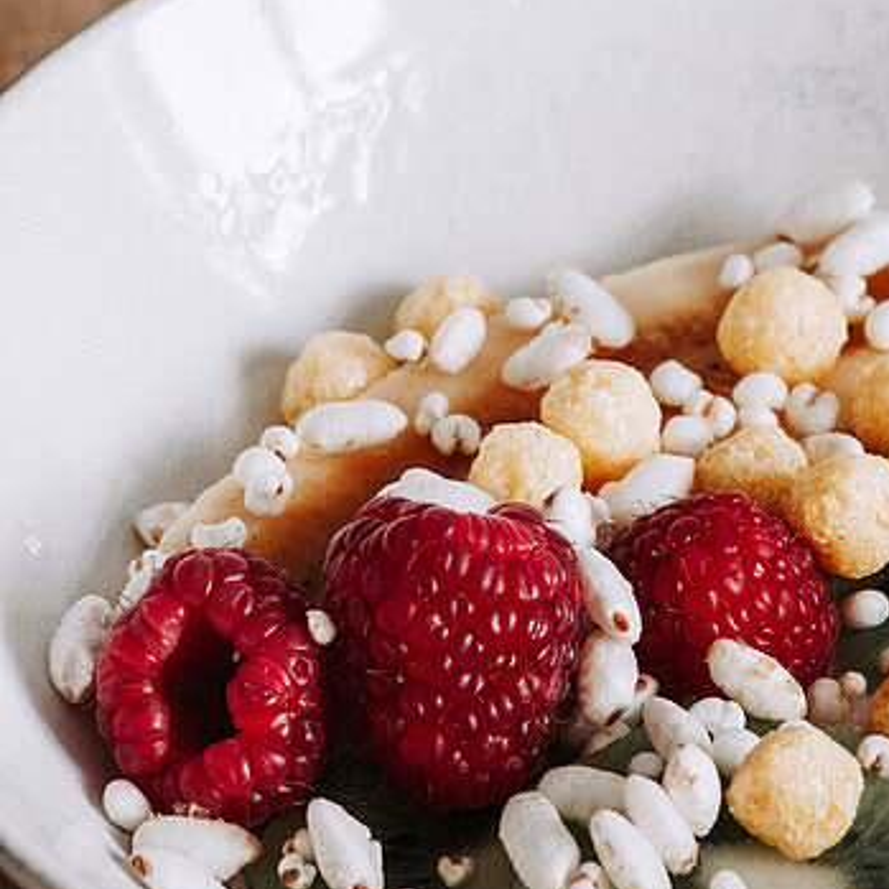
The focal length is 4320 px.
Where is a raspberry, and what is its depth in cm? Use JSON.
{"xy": [452, 643], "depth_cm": 37.3}
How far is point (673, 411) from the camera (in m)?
0.42
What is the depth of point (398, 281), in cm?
43.3
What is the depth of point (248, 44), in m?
0.42
